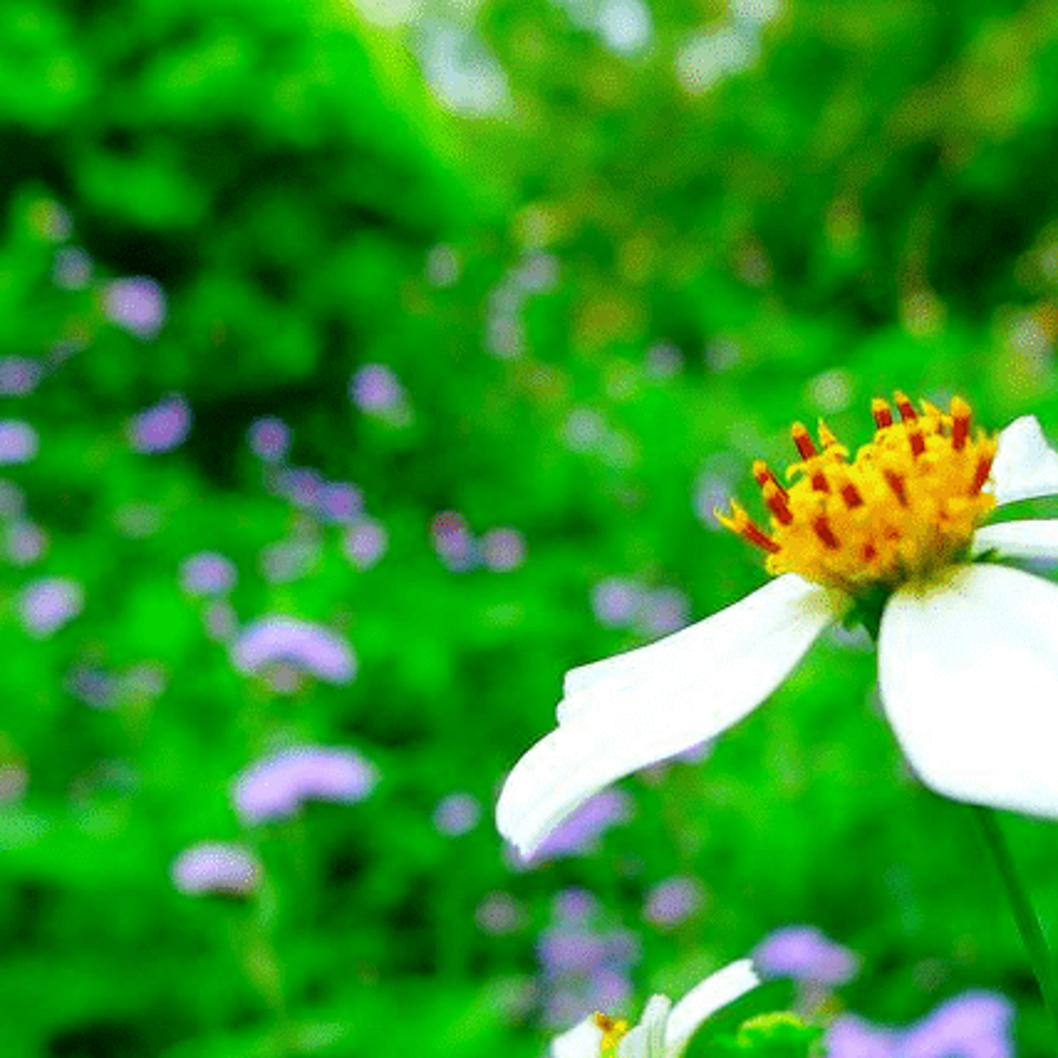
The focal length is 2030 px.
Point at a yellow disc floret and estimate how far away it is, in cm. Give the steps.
Location: (875, 499)
Endpoints: (749, 543), (994, 457)
Size in pixels = √((994 − 749)² + (543 − 457)²) = 260 px
Actual size ≈ 1.0 cm
Depth = focal length × actual size / size in pixels = 2030 × 1.0 / 260 = 7.8 cm
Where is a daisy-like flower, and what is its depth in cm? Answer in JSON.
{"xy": [937, 625], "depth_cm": 7.3}
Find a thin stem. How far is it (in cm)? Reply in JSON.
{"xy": [1049, 987], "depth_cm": 7.1}
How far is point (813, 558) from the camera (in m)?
0.078
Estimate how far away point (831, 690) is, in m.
0.279
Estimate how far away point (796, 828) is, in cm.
24.1
